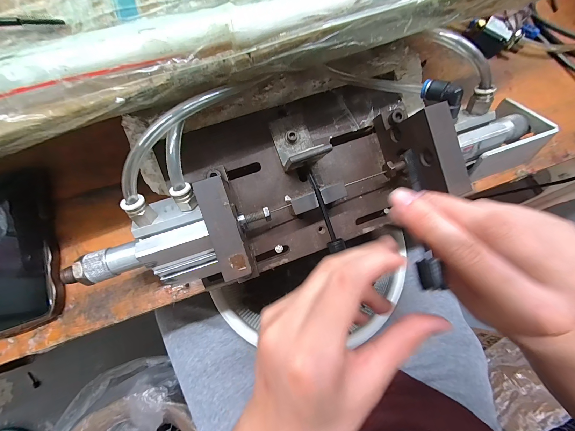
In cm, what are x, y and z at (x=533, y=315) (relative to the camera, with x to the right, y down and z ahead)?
(11.2, 4.6, 11.1)

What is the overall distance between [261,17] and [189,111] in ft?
0.24

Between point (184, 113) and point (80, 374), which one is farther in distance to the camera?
point (80, 374)

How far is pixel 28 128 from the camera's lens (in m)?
0.14

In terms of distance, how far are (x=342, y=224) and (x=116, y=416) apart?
59.7cm

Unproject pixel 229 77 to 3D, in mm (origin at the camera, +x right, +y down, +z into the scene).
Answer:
(-39, -92, 162)

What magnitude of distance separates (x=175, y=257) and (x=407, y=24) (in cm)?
23.8

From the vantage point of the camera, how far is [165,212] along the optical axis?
6.93 inches

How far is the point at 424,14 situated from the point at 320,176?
141 mm

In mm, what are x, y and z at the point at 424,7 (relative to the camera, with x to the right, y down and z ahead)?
(97, -146, 171)

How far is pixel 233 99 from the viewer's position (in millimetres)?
244

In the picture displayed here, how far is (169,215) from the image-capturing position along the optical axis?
17.6 cm

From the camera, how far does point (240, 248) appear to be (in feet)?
0.54

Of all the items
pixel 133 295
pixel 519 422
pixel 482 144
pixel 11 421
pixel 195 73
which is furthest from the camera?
pixel 11 421

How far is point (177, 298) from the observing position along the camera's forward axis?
24.6 cm

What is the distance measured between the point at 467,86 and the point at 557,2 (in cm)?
21.8

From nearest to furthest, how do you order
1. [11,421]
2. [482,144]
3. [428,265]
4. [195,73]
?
[428,265]
[195,73]
[482,144]
[11,421]

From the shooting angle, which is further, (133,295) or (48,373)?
(48,373)

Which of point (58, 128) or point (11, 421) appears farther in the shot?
point (11, 421)

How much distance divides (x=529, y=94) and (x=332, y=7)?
0.34 metres

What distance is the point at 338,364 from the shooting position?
10.5 cm

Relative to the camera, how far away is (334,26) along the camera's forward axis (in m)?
0.16

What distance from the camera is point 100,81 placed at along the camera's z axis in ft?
0.47
